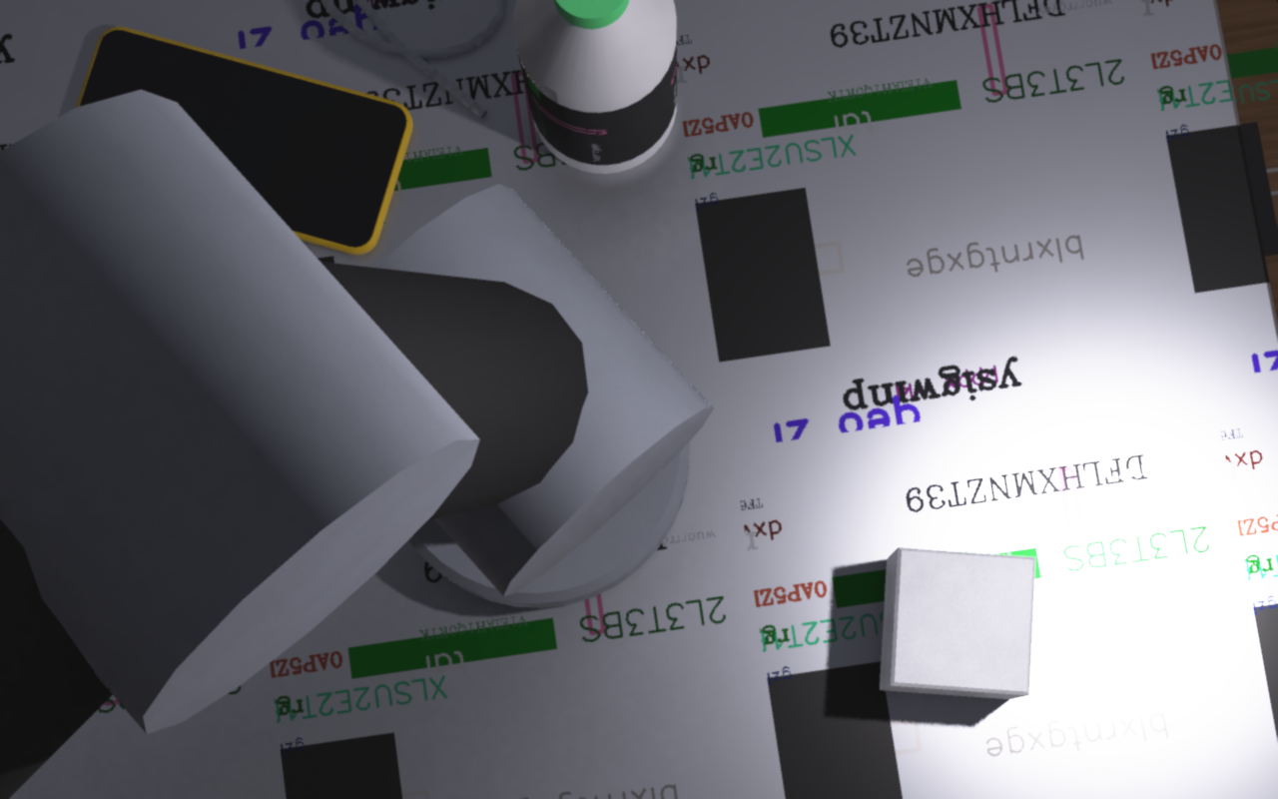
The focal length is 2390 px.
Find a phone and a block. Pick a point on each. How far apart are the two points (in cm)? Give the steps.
Phone: at (273, 131), depth ≈ 105.9 cm
Block: at (958, 623), depth ≈ 97.2 cm
Difference across the image ≈ 35.9 cm
Depth difference = 105.9 − 97.2 = 8.7 cm
Straight-line distance = √(difference across the image² + depth difference²) = √(35.9² + 8.7²) = 36.9 cm
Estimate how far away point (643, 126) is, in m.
1.005
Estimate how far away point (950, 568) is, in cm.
97.6
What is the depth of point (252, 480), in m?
0.502
